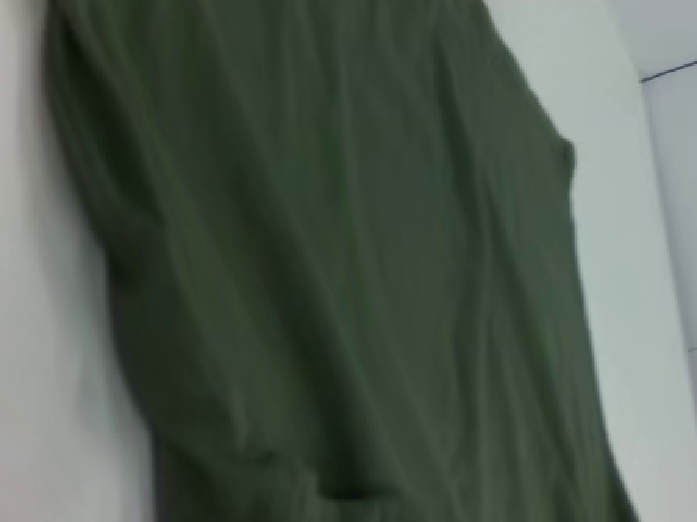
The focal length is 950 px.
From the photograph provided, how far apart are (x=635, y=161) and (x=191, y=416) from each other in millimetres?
886

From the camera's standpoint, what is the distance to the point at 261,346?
10.26 inches

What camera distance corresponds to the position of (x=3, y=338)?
0.630 feet

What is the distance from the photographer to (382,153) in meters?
0.392

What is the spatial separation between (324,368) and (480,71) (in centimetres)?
32.1

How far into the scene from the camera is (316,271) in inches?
11.04

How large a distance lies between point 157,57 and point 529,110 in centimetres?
42.1

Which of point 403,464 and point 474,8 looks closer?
point 403,464

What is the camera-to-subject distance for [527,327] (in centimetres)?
50.0

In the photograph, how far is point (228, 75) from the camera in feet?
0.884

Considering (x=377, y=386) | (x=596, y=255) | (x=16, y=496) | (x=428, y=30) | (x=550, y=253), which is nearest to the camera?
(x=16, y=496)

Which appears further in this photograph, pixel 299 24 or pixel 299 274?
pixel 299 24

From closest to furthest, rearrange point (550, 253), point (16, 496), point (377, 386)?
point (16, 496)
point (377, 386)
point (550, 253)

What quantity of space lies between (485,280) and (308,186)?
0.157 meters

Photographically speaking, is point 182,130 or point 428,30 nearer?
point 182,130

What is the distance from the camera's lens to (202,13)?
26.7 cm

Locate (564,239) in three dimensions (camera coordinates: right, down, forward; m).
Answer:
(0.143, -0.014, 0.638)

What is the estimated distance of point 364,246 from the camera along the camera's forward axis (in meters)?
0.350

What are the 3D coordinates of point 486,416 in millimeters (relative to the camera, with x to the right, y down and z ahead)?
(61, 69, 420)

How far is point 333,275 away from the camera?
0.320 m

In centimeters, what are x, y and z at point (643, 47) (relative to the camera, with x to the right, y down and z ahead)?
(35.3, -25.6, 117.7)

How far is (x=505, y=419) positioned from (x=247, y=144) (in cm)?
22.4

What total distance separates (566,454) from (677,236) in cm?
67.6
